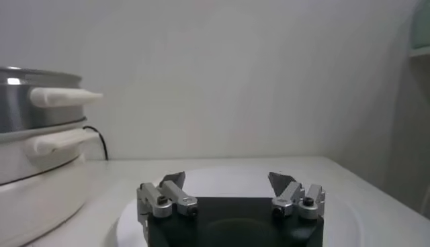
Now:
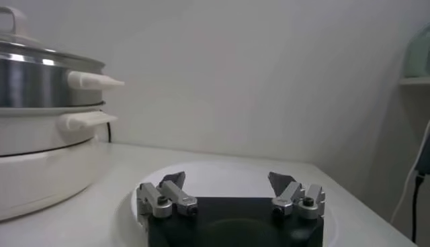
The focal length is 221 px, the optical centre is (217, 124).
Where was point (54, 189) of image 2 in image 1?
[30, 223]
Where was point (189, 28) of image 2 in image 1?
[173, 29]
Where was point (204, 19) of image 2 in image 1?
[187, 18]
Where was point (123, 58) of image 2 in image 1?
[109, 70]
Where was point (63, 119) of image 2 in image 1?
[30, 143]
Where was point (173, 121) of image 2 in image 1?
[168, 129]
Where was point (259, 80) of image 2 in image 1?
[254, 75]
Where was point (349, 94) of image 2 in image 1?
[353, 76]
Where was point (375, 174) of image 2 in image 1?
[394, 159]
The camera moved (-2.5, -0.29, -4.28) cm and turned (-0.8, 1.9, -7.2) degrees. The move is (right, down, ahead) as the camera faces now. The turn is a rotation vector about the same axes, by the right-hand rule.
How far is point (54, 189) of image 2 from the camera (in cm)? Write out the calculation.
Same point in image 1: (30, 223)
Lens distortion: small
Without the rotation = (30, 223) rotated by (0.8, -1.9, 7.2) degrees = (7, 197)
Disparity in x = 7 - 54 = -47 px
Pixels from centre = 7 - 217 = -210 px
Depth = (focal length · move right - pixels from centre · move ahead) / disparity = (221 · (-2.5) - (-210) · (-4.28)) / (-47) = (-552.5 - 898.8) / (-47) = -1451.3 / (-47) = 30.9 cm
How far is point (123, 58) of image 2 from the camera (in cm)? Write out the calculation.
Same point in image 1: (109, 70)
Lens distortion: small
Without the rotation = (109, 70) rotated by (0.8, -1.9, 7.2) degrees = (107, 52)
Disparity in x = 107 - 123 = -16 px
Pixels from centre = 107 - 217 = -110 px
Depth = (focal length · move right - pixels from centre · move ahead) / disparity = (221 · (-2.5) - (-110) · (-4.28)) / (-16) = (-552.5 - 470.8) / (-16) = -1023.3 / (-16) = 64.0 cm
